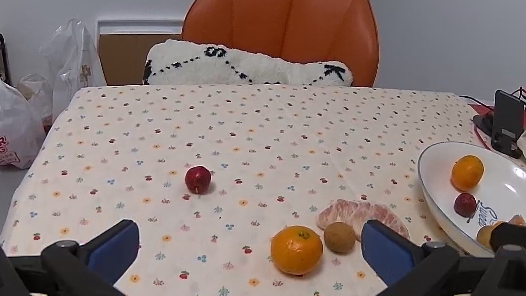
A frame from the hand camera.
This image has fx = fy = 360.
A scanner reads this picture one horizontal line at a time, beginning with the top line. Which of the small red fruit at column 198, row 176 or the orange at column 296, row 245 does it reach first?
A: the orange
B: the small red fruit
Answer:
B: the small red fruit
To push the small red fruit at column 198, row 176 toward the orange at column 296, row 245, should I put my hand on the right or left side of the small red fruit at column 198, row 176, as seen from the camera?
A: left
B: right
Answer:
A: left
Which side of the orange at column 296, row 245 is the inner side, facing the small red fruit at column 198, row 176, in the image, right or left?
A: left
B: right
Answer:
A: left
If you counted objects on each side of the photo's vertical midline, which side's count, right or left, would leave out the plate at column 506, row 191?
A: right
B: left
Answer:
B: left
